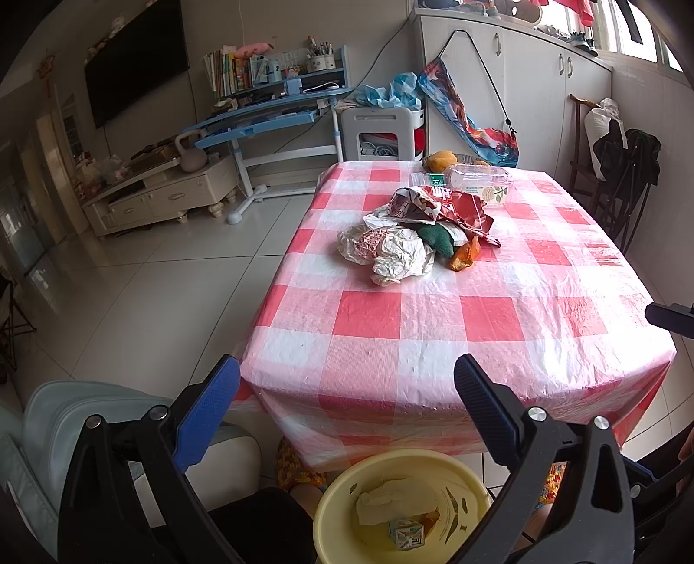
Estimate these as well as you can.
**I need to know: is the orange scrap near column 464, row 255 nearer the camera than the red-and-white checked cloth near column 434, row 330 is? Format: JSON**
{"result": false}

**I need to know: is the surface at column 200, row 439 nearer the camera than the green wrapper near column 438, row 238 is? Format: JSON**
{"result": true}

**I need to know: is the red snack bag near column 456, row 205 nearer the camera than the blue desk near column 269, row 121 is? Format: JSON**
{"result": true}

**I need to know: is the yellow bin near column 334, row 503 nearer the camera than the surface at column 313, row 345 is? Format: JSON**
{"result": false}

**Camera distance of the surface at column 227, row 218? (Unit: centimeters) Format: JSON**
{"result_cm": 133.8}

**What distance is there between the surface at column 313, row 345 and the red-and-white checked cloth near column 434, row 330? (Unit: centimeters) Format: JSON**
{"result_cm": 10.1}

